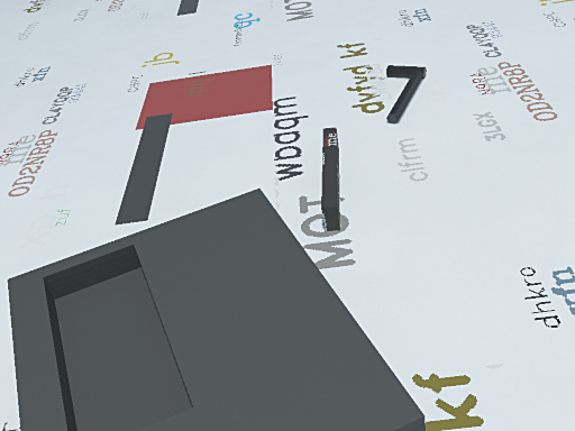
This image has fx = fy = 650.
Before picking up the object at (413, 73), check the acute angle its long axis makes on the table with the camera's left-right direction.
66 degrees
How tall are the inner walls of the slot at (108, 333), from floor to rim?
1.3 cm
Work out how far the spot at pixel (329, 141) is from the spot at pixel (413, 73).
11.0 cm
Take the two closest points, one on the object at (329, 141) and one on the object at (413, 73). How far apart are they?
4.0 cm
